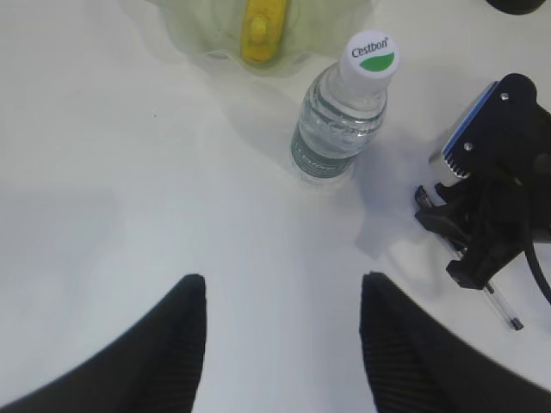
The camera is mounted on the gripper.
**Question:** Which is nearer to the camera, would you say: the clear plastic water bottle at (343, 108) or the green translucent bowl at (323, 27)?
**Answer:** The clear plastic water bottle.

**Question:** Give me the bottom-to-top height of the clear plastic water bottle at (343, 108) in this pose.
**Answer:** It stands 17.4cm high.

